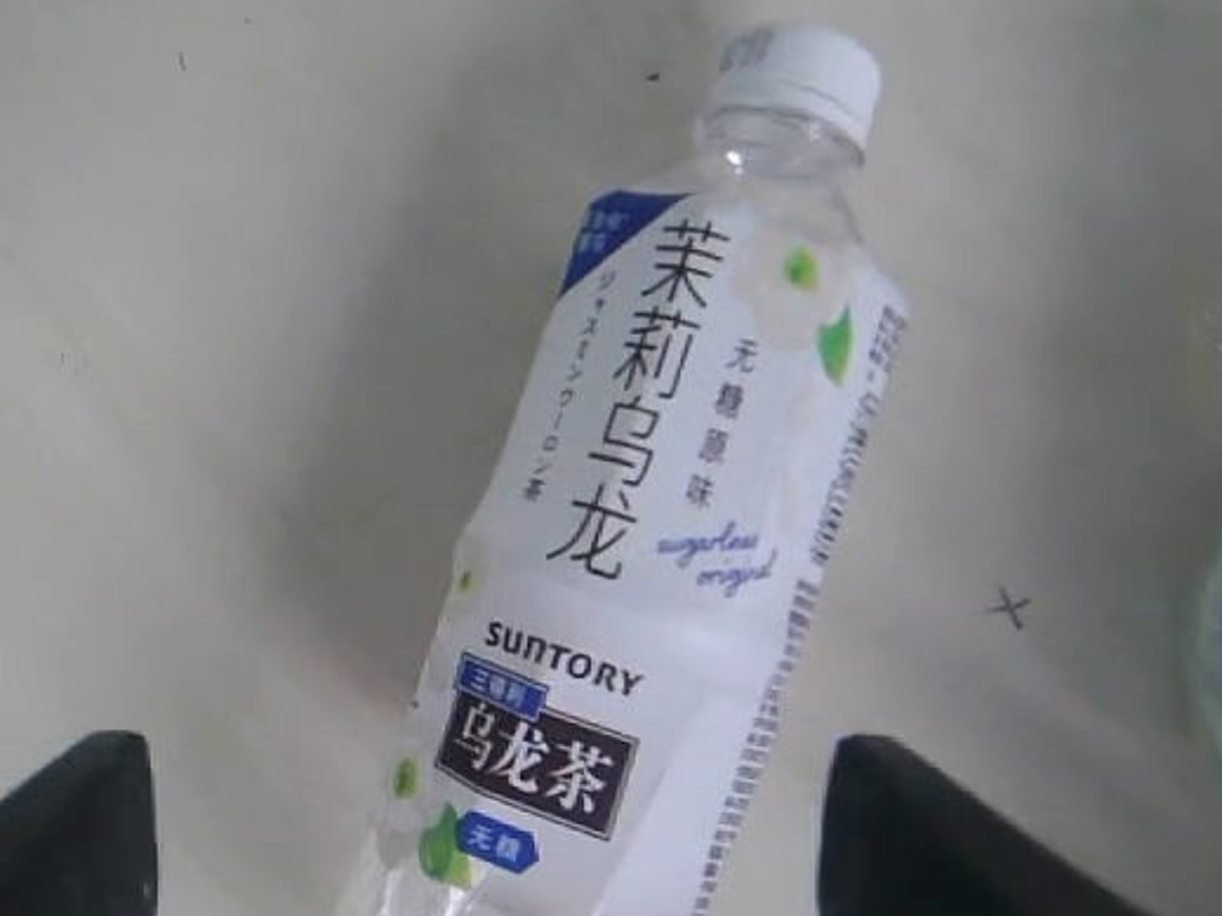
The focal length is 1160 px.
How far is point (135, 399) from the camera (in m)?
0.245
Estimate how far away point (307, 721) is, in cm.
24.3
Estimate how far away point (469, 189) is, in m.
0.247
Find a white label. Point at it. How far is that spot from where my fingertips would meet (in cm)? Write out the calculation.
Where the fingertips would meet: at (480, 803), depth: about 12.0 cm
White label: at (643, 589), depth: about 17.9 cm
Ahead = object depth - fingertip depth = 17.9 - 12.0 = 5.9 cm
Right of the fingertips: about 2.5 cm
Down from the fingertips: about -1.7 cm
Straight-line distance = sqrt(ahead^2 + right^2 + down^2) = sqrt(5.9^2 + 2.5^2 + (-1.7)^2) = 6.6 cm
